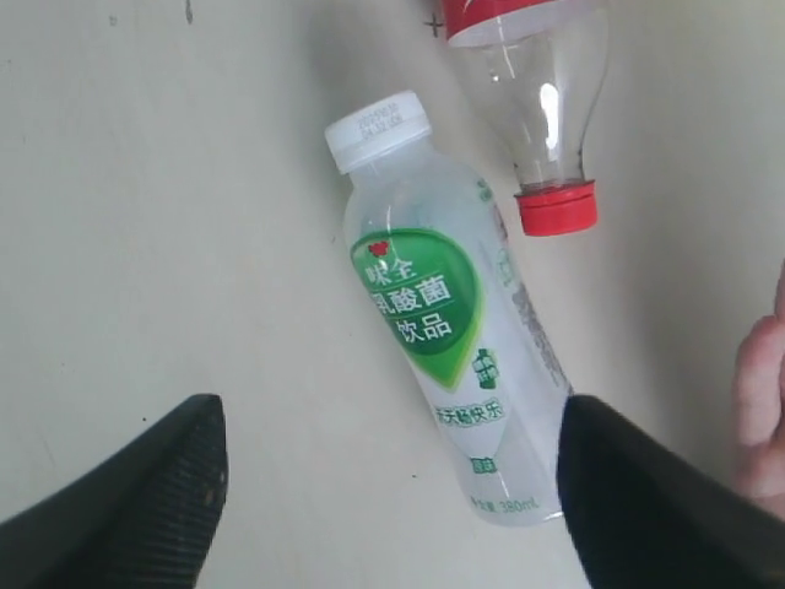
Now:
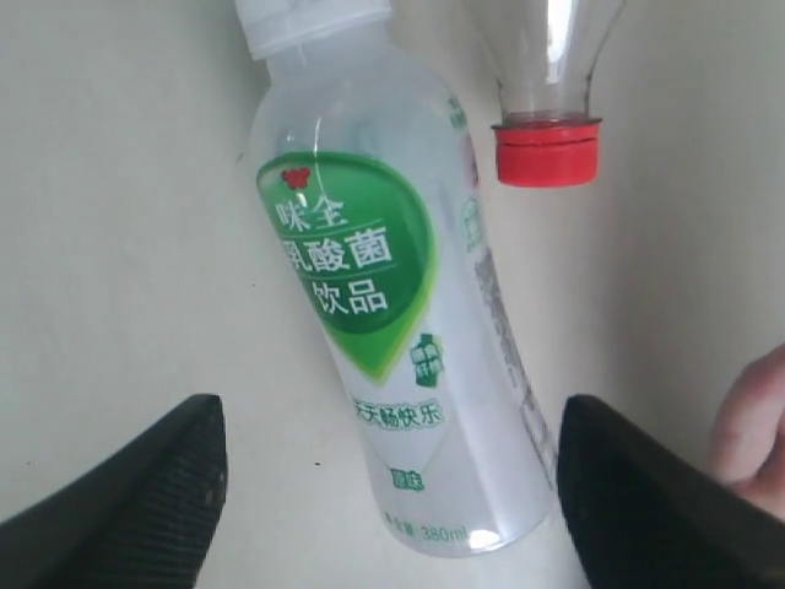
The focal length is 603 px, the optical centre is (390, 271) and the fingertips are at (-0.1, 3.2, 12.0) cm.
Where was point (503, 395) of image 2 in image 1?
[548, 392]
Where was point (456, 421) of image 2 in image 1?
[515, 414]
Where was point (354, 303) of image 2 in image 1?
[427, 332]
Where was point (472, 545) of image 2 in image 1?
[542, 513]
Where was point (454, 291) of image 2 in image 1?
[498, 315]
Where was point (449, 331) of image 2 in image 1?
[499, 346]
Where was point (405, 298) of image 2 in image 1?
[463, 324]
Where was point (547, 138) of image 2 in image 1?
[556, 198]
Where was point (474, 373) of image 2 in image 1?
[522, 376]
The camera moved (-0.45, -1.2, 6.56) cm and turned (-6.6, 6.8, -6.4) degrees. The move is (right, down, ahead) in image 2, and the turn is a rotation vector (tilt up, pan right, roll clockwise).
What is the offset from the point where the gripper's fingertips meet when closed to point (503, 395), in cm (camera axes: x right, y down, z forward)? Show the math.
Same point in image 1: (548, 392)
Lens distortion: small
Without the rotation = (548, 392) rotated by (6.6, -6.8, 6.4) degrees = (462, 331)
Parallax in y = 331 - 395 = -64 px
Pixels from centre = 331 - 271 = 60 px
Depth = (focal length × move down - pixels from centre × move ahead) / parallax = (603 × (-1.2) - 60 × 6.56) / (-64) = (-723.6 - 393.6) / (-64) = -1117.2 / (-64) = 17.5 cm
Right of the camera = (x - centre x) × depth / focal length = (503 - 390) × 17.5 / 603 = 3.3 cm
Down from the camera = (y - centre y) × depth / focal length = (395 - 271) × 17.5 / 603 = 3.6 cm
From the fingertips = (right, down, depth) - fingertips = (3.3, 3.6, 17.5) - (-0.1, 3.2, 12.0) = (3.4, 0.4, 5.5) cm
Between the fingers? no
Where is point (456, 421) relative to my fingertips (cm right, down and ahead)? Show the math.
Same point in image 1: (515, 414)
Lens distortion: small
Without the rotation = (515, 414) rotated by (6.6, -6.8, 6.4) degrees = (428, 349)
Parallax in y = 349 - 421 = -72 px
Pixels from centre = 349 - 271 = 78 px
Depth = (focal length × move down - pixels from centre × move ahead) / parallax = (603 × (-1.2) - 78 × 6.56) / (-72) = (-723.6 - 511.68) / (-72) = -1235.28 / (-72) = 17.2 cm
Right of the camera = (x - centre x) × depth / focal length = (456 - 390) × 17.2 / 603 = 1.9 cm
Down from the camera = (y - centre y) × depth / focal length = (421 - 271) × 17.2 / 603 = 4.3 cm
From the fingertips = (right, down, depth) - fingertips = (1.9, 4.3, 17.2) - (-0.1, 3.2, 12.0) = (2.0, 1.1, 5.2) cm
Between the fingers? no
